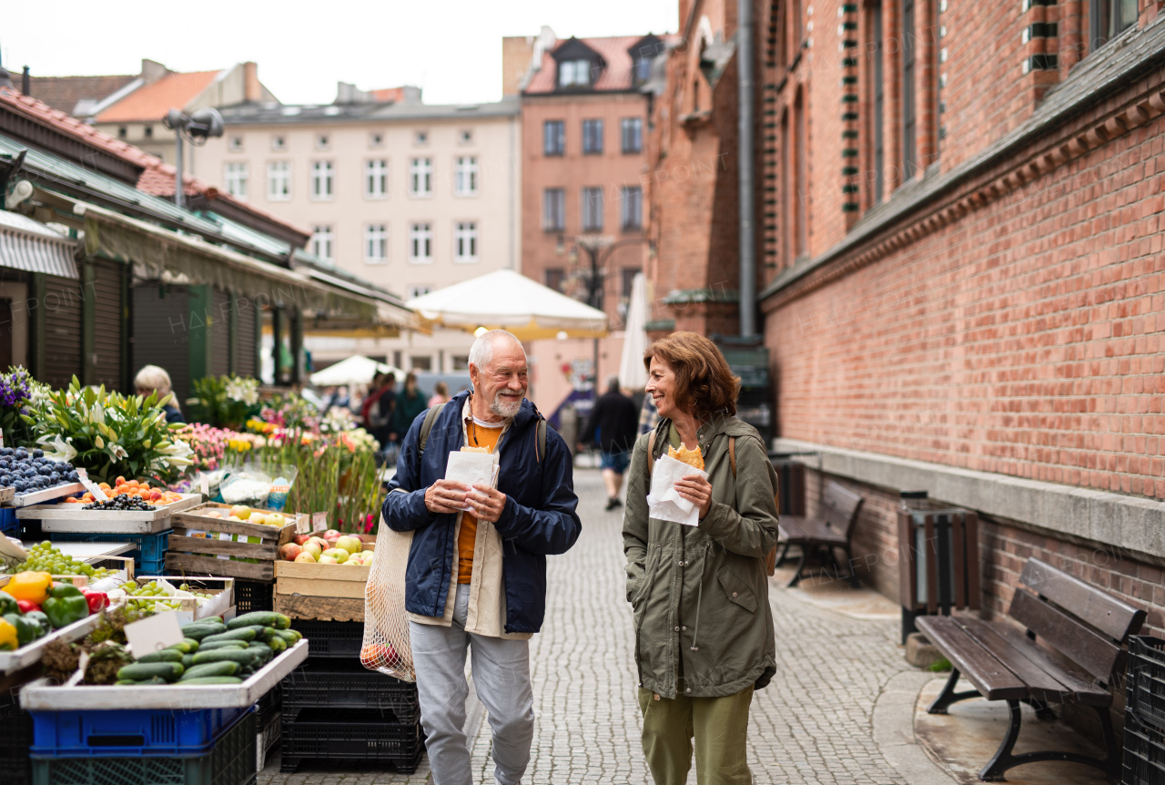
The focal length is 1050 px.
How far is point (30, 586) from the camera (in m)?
3.439
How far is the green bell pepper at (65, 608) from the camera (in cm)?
340.4
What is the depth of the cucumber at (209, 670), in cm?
316.4
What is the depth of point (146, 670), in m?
3.131
